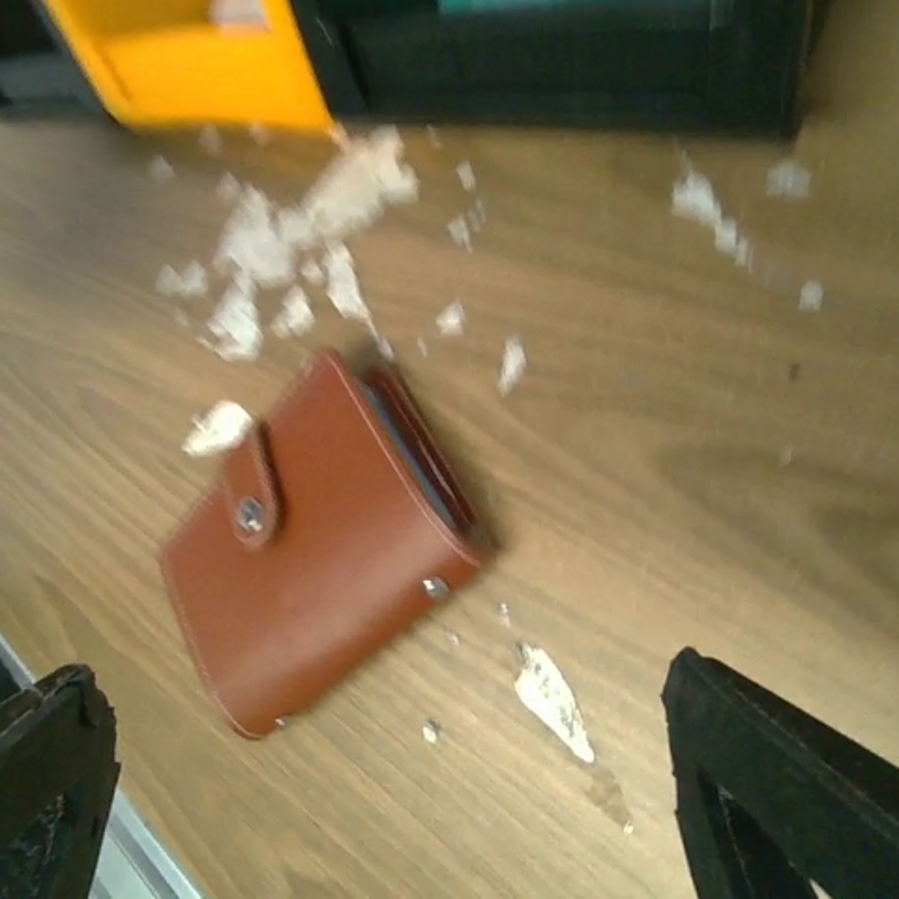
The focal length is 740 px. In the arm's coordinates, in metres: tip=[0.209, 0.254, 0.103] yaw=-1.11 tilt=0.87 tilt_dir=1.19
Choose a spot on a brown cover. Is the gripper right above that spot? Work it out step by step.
Brown cover: pixel (285, 604)
Spot straight below the gripper: (646, 638)
Error right in the image ≈ -0.098 m
Error up in the image ≈ 0.006 m
Image right, in the arm's axes = (cos(yaw), sin(yaw)) = (cos(-1.11), sin(-1.11)) = (0.445, -0.896)
Image up, in the arm's axes = (-sin(yaw), cos(yaw)) = (0.896, 0.445)
Move = error right × image right + error up × image up = -0.098 × (0.445, -0.896) + 0.006 × (0.896, 0.445) = (-0.038, 0.090) m
New position = tip + move = (0.209, 0.254) + (-0.038, 0.090) = (0.171, 0.344) m
Length of the move = √((-0.038)² + 0.090²) = 0.098 m
Lined up (within 0.02 m)? 0.098 ≥ 0.02, so no
